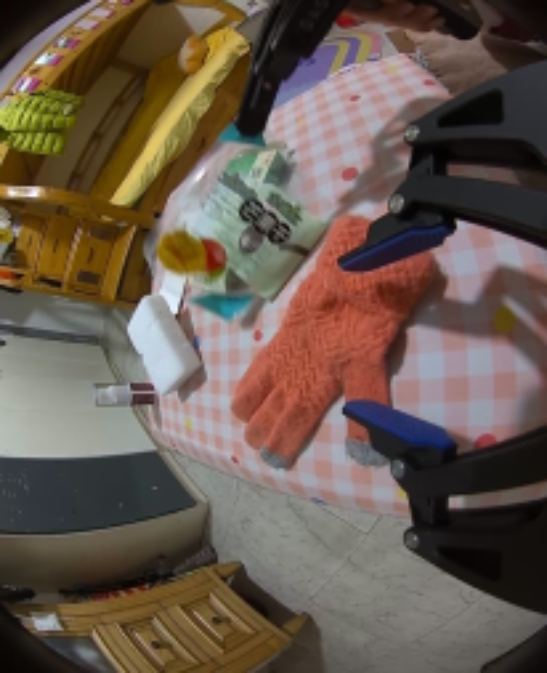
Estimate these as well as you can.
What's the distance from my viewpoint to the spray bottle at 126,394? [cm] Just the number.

30.6

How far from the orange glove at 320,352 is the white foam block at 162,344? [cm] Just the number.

17.7

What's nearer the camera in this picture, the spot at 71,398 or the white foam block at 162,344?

white foam block at 162,344

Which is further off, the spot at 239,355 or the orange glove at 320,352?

spot at 239,355

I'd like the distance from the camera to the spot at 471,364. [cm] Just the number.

11.7

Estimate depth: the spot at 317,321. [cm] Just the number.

16.9

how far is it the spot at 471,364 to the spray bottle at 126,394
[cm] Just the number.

38.0

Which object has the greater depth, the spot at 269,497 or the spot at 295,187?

spot at 269,497

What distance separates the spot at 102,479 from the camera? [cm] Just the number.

72.1

